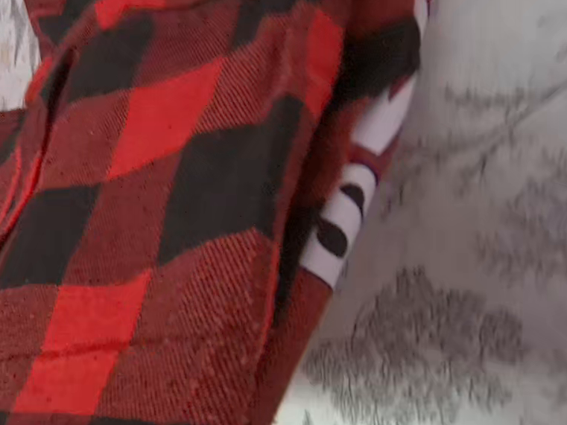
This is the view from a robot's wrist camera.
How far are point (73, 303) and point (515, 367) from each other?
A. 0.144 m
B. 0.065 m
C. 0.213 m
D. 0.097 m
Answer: A. 0.144 m
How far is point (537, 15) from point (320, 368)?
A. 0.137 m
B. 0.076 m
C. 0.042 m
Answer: A. 0.137 m
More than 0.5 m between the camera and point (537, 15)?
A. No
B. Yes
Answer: A. No
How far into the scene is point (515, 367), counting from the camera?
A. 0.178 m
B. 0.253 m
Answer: A. 0.178 m
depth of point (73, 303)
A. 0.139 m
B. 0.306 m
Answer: A. 0.139 m
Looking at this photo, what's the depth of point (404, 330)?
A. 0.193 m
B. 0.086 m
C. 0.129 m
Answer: A. 0.193 m
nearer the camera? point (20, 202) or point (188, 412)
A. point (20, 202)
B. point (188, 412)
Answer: B. point (188, 412)
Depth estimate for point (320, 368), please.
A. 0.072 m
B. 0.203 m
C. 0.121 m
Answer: B. 0.203 m
